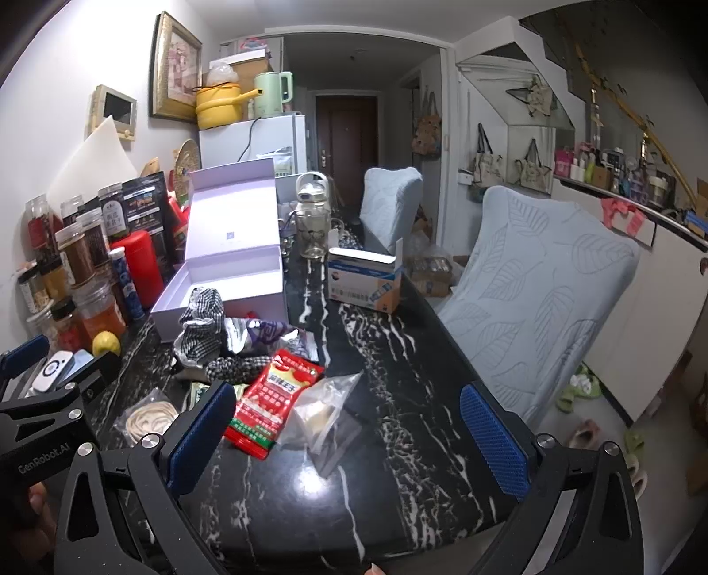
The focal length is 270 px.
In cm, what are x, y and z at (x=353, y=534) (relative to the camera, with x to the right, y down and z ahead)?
(0.4, 18.5, 15.8)

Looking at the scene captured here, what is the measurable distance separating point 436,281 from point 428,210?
866mm

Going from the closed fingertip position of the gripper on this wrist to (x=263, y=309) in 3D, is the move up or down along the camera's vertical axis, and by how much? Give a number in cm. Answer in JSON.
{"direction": "up", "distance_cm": 2.5}

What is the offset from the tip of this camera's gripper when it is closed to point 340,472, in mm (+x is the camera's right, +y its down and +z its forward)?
(-9, 117, 82)

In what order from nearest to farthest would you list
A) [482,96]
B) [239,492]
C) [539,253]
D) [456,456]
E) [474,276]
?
[239,492] → [456,456] → [539,253] → [474,276] → [482,96]

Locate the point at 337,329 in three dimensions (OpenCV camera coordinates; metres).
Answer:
(-0.016, 0.041, 0.405)

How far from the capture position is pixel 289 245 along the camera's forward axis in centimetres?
74.3

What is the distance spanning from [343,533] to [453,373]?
0.227 meters

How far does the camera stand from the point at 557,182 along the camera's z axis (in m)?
1.185

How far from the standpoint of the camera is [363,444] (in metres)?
0.238

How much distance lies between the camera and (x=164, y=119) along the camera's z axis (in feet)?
2.410

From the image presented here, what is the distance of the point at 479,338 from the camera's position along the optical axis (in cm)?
56.9

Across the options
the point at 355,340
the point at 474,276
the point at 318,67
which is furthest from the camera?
the point at 318,67

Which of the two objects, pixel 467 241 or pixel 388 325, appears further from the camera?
pixel 467 241

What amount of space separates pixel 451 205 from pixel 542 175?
102.2cm

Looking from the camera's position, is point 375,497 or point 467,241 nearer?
point 375,497

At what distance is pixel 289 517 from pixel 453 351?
0.287 meters

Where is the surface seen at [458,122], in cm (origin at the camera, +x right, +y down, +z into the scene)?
(84.3, -137.4, 164.0)

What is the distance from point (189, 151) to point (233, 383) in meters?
0.860

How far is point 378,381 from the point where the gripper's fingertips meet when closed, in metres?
0.195

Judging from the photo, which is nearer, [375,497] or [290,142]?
[375,497]

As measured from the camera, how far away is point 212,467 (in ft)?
0.672

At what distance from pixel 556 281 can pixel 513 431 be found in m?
0.507

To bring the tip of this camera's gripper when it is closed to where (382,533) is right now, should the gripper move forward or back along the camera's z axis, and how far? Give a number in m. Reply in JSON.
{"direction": "forward", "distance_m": 0.029}

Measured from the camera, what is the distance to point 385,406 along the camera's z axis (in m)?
0.279

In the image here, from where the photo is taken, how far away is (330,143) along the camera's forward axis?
351.3 centimetres

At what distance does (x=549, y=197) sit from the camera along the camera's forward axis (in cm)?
155.9
